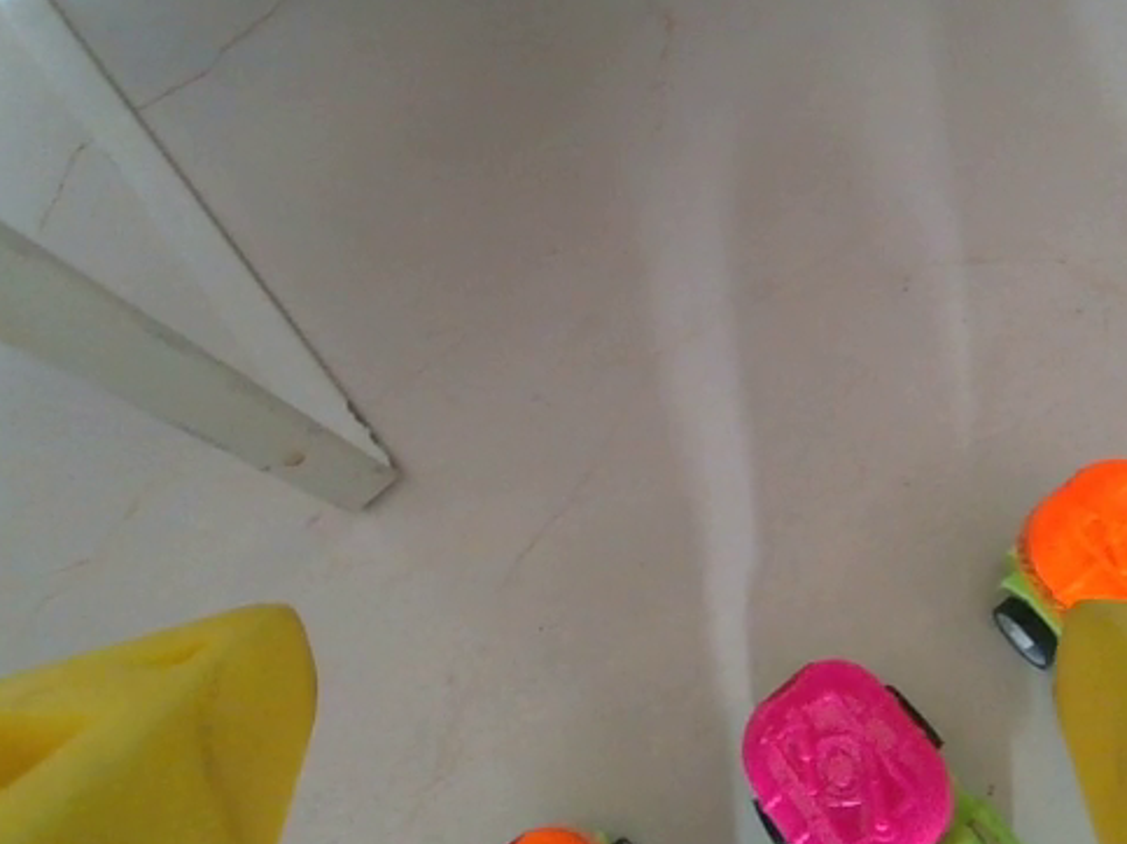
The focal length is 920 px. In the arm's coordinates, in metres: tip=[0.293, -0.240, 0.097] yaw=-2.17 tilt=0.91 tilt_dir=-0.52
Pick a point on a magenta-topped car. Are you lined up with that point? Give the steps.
Magenta-topped car: pixel (848, 777)
Spot straight below the gripper: (728, 699)
Error right in the image ≈ 0.018 m
Error up in the image ≈ -0.012 m
Image right, in the arm's axes = (cos(yaw), sin(yaw)) = (cos(-2.17), sin(-2.17)) = (-0.564, -0.826)
Image up, in the arm's axes = (-sin(yaw), cos(yaw)) = (0.826, -0.564)
Move = error right × image right + error up × image up = 0.018 × (-0.564, -0.826) + (-0.012) × (0.826, -0.564) = (-0.020, -0.008) m
New position = tip + move = (0.293, -0.240) + (-0.020, -0.008) = (0.273, -0.248) m
Length of the move = √((-0.020)² + (-0.008)²) = 0.022 m
Lined up (within 0.02 m)? 0.022 ≥ 0.02, so no
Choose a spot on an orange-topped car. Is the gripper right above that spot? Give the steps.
Orange-topped car: pixel (1118, 537)
Spot straight below the gripper: (728, 699)
Error right in the image ≈ 0.061 m
Error up in the image ≈ 0.020 m
Image right, in the arm's axes = (cos(yaw), sin(yaw)) = (cos(-2.17), sin(-2.17)) = (-0.564, -0.826)
Image up, in the arm's axes = (-sin(yaw), cos(yaw)) = (0.826, -0.564)
Move = error right × image right + error up × image up = 0.061 × (-0.564, -0.826) + 0.020 × (0.826, -0.564) = (-0.018, -0.062) m
New position = tip + move = (0.293, -0.240) + (-0.018, -0.062) = (0.275, -0.302) m
Length of the move = √((-0.018)² + (-0.062)²) = 0.065 m
Lined up (within 0.02 m)? 0.065 ≥ 0.02, so no
